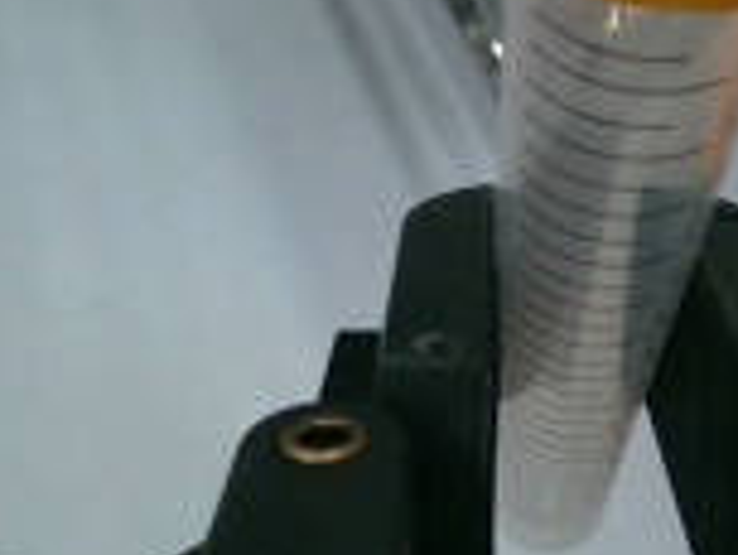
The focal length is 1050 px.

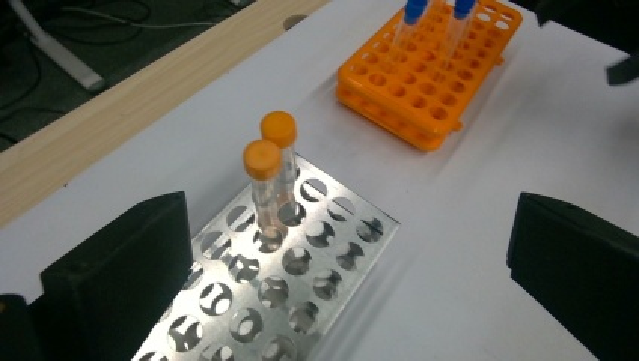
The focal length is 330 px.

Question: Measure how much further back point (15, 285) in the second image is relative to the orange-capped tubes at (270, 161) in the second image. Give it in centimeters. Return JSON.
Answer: {"estimate_cm": 7.5}

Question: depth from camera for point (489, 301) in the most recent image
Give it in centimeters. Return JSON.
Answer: {"estimate_cm": 27.4}

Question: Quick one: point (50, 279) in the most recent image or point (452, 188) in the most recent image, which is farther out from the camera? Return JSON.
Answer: {"estimate": "point (452, 188) in the most recent image"}

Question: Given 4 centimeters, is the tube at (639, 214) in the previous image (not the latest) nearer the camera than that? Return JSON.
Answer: {"estimate": false}

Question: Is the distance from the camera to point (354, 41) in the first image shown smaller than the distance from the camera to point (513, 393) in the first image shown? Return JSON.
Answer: {"estimate": false}

